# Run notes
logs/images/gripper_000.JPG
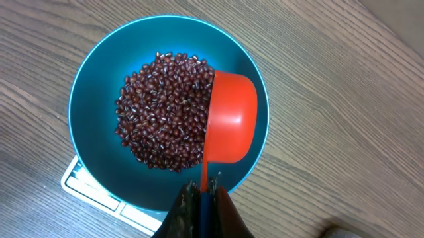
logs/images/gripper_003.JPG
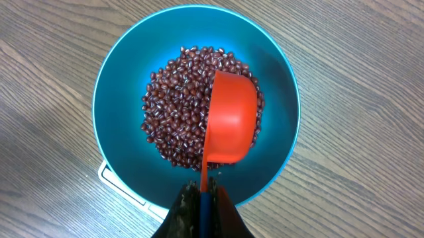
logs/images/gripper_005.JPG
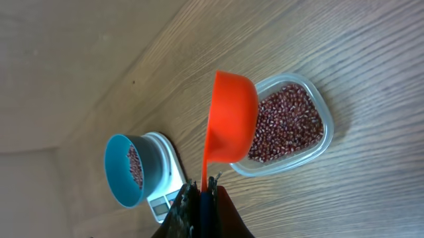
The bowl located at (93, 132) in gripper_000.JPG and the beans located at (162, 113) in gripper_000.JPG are 6.6 centimeters apart.
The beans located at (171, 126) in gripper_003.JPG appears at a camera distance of 22.1 centimeters.
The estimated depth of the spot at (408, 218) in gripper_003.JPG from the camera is 25.4 centimeters.
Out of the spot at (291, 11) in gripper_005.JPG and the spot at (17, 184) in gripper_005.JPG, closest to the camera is the spot at (291, 11) in gripper_005.JPG.
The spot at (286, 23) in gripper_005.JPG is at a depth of 34.2 centimeters.
